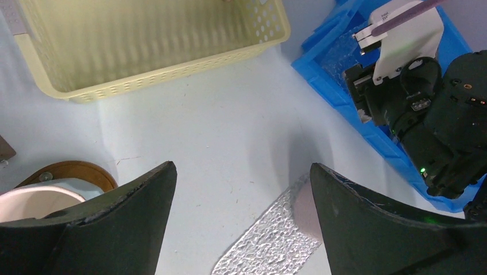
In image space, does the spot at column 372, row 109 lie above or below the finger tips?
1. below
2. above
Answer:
2
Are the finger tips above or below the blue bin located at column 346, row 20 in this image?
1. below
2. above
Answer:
1
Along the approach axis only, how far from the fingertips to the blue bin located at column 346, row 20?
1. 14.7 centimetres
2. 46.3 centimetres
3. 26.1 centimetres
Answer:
3
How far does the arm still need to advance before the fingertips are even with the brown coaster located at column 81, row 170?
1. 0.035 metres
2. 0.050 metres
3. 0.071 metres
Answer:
3
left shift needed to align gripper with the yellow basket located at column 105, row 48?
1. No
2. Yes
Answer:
2
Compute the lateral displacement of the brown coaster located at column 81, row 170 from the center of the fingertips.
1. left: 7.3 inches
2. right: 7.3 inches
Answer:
1
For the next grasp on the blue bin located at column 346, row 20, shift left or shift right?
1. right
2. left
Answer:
1
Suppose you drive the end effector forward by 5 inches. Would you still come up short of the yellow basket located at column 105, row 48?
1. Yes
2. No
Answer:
1
